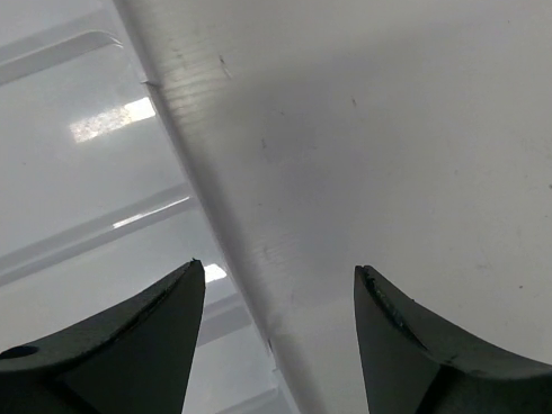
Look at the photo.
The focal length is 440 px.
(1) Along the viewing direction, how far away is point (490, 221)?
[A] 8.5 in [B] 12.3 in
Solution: [B]
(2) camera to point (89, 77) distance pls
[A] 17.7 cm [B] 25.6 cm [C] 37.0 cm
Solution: [B]
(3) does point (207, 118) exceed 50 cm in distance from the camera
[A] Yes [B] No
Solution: [B]
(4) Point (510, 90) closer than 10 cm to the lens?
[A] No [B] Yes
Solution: [A]
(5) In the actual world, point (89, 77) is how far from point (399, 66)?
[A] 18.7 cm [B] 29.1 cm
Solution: [A]
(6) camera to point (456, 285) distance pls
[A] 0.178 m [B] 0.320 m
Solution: [B]
